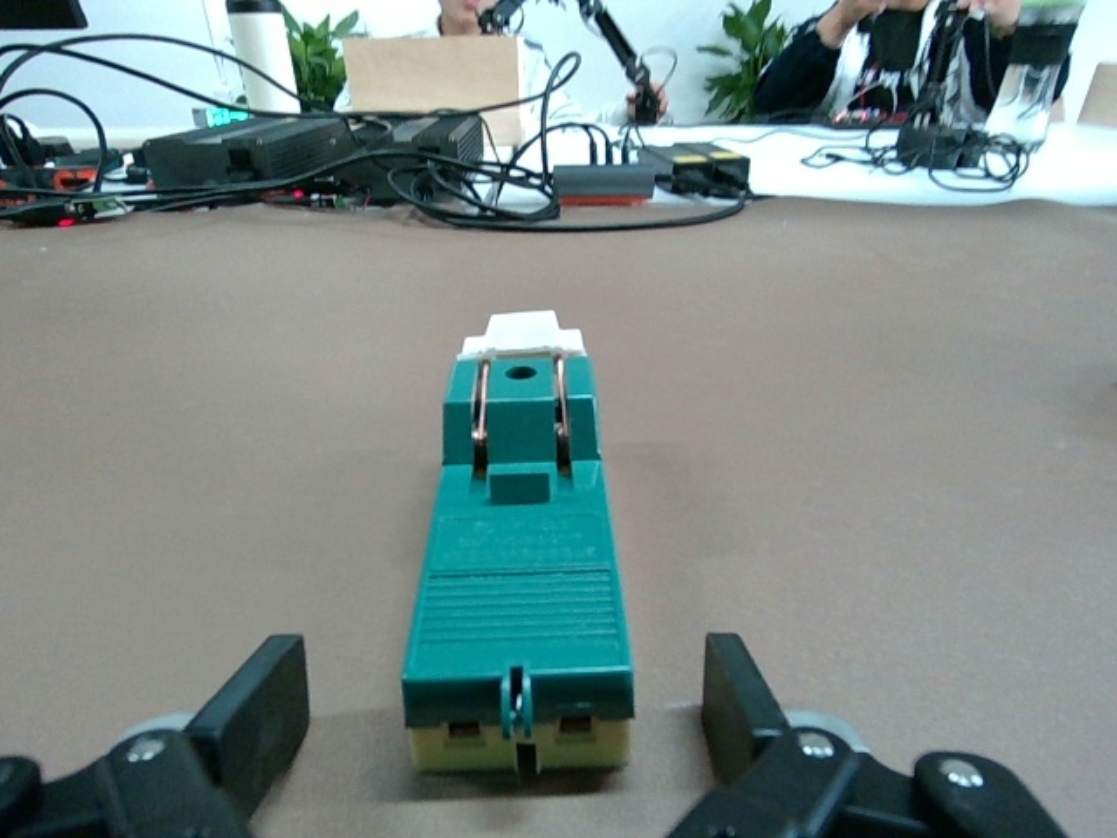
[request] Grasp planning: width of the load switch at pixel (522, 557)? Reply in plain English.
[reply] 43 mm or so.
